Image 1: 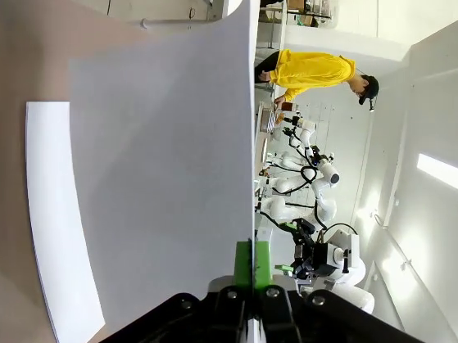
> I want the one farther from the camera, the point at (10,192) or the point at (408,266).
The point at (408,266).
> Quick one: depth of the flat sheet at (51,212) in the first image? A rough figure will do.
0.25 meters.
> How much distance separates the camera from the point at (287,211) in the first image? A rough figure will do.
2.50 meters.
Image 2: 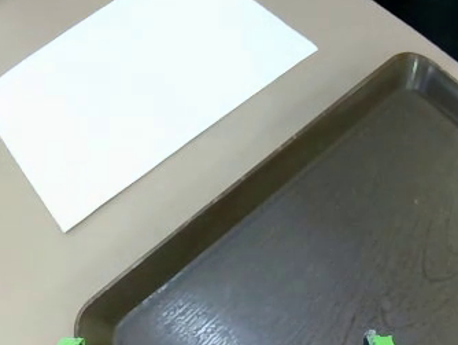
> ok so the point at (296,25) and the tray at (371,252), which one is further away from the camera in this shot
The point at (296,25).
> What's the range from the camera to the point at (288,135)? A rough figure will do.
0.43 meters.
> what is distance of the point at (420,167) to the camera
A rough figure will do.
0.40 meters.
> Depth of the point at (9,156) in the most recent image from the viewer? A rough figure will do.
0.48 meters.
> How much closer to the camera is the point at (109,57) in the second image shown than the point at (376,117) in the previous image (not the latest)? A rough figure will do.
3.59 meters.
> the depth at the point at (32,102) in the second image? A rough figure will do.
0.51 meters.
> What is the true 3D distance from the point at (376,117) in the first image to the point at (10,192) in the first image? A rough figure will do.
4.69 meters.
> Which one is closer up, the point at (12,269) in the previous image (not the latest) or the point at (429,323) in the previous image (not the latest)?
The point at (12,269) in the previous image (not the latest).
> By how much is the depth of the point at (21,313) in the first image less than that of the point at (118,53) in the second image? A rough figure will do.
0.32 meters.
